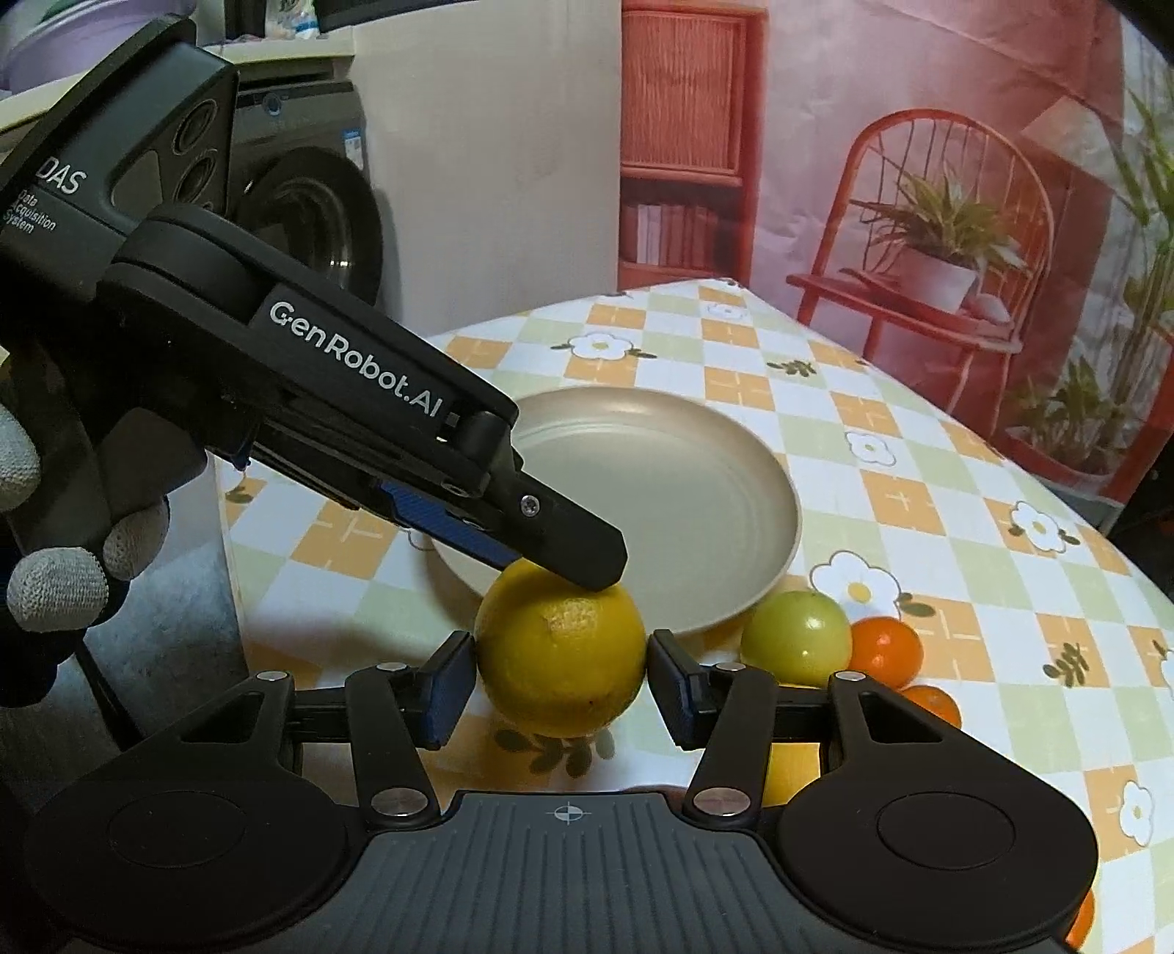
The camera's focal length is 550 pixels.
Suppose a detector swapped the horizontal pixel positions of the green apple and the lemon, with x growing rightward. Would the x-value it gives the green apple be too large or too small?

too small

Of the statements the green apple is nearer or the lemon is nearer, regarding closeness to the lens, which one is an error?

the green apple is nearer

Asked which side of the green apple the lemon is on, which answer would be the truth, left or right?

left

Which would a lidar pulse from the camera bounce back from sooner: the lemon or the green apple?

the lemon

